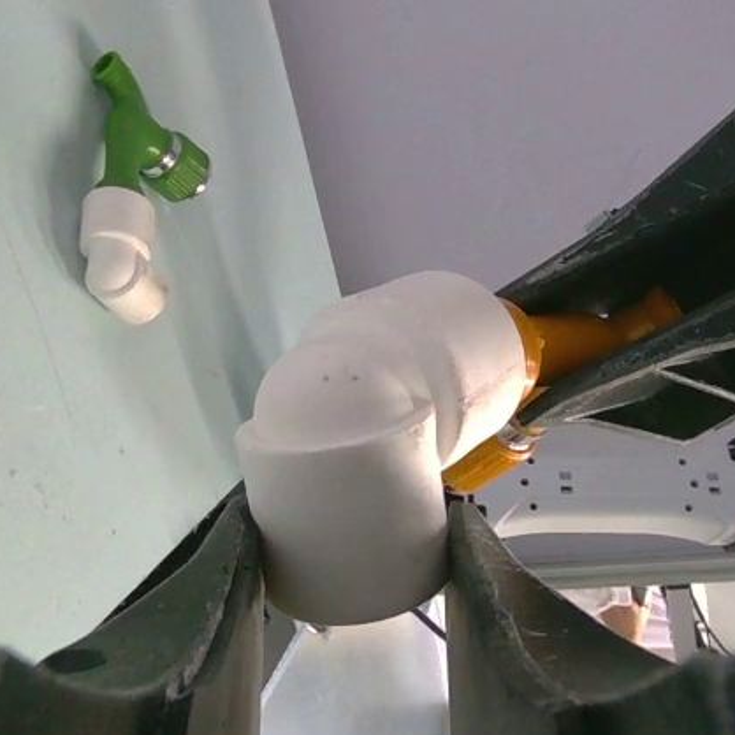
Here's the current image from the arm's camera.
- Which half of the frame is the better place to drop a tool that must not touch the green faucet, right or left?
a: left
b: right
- b
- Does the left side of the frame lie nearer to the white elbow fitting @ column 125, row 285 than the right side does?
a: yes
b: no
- a
